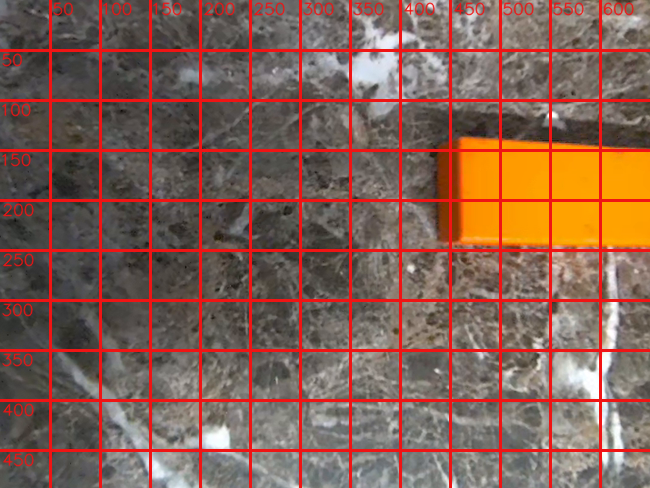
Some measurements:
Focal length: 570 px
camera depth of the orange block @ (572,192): 6.8 in.
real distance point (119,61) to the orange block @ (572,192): 5.4 in.
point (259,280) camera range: 6.3 in.
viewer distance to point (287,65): 6.5 in.
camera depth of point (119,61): 6.0 in.
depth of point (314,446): 6.4 in.
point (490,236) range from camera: 6.5 in.
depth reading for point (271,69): 6.5 in.
